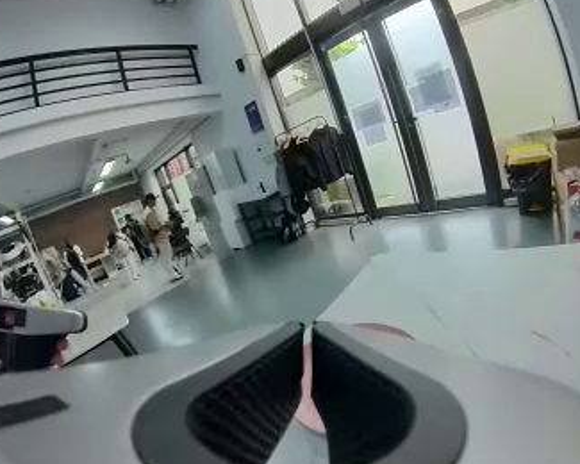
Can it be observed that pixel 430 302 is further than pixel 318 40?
No

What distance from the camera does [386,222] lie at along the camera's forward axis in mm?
3420

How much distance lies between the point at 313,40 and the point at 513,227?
3.238 m

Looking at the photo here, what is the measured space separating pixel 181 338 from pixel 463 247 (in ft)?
9.117

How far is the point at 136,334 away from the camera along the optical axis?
2.959 m

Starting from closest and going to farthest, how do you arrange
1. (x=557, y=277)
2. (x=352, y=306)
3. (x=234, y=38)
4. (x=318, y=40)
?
(x=557, y=277)
(x=352, y=306)
(x=318, y=40)
(x=234, y=38)

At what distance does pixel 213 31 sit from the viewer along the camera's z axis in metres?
3.824

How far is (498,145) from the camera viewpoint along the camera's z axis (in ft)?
7.289

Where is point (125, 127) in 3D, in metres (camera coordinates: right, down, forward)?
(-2.458, -1.474, 3.512)

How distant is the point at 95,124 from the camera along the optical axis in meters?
3.146

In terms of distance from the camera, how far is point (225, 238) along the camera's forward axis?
5.051m

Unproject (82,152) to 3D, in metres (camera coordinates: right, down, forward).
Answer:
(-4.090, -1.431, 4.494)

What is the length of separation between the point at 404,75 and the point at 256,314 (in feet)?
9.816

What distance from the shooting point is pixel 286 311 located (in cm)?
237.4

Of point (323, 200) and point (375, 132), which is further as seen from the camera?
point (323, 200)

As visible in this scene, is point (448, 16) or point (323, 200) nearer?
point (448, 16)

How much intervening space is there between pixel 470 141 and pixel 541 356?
2.825m

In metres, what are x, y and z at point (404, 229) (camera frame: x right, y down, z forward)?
(1.325, -0.012, 2.986)

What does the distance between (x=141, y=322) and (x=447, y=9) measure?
5062mm

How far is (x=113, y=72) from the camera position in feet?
10.853

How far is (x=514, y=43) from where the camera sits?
1686 millimetres

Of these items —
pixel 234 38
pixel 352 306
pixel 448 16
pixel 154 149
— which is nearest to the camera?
pixel 352 306

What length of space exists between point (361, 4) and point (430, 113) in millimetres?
1536
